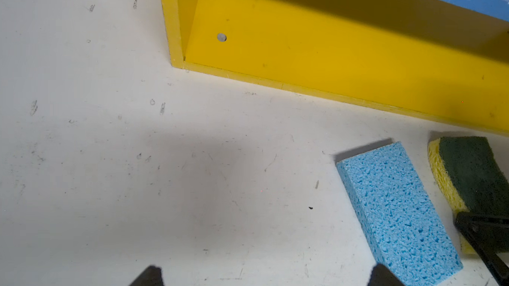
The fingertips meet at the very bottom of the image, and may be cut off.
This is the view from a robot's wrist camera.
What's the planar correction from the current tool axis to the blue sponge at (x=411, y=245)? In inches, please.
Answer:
right 5.2 inches, then down 3.9 inches
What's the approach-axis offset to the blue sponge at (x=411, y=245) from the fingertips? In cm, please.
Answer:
about 9.6 centimeters
